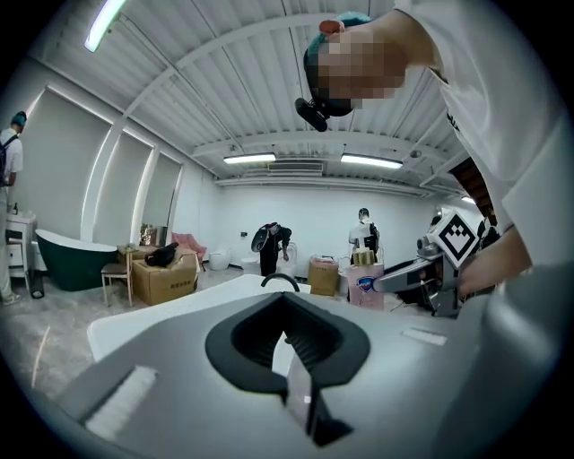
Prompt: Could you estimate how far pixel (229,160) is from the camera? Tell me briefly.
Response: By my estimate, pixel (229,160) is 2.69 m from the camera.

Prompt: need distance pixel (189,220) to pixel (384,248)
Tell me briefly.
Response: From pixel (189,220) to pixel (384,248) it is 5.30 m.

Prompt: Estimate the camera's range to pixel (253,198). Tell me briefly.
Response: Pixel (253,198) lies at roughly 4.00 m from the camera.

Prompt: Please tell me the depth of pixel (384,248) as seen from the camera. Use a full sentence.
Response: The estimated depth of pixel (384,248) from the camera is 3.18 m.

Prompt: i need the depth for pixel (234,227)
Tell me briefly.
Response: The range from the camera to pixel (234,227) is 3.99 m.

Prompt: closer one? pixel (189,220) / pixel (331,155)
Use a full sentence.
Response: Between pixel (189,220) and pixel (331,155), the one closer to the camera is pixel (331,155).

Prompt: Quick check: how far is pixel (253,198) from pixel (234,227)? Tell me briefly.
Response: The Euclidean distance from pixel (253,198) to pixel (234,227) measures 1.06 m.

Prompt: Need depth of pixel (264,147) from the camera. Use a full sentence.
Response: From where the picture was taken, pixel (264,147) is about 2.68 m away.

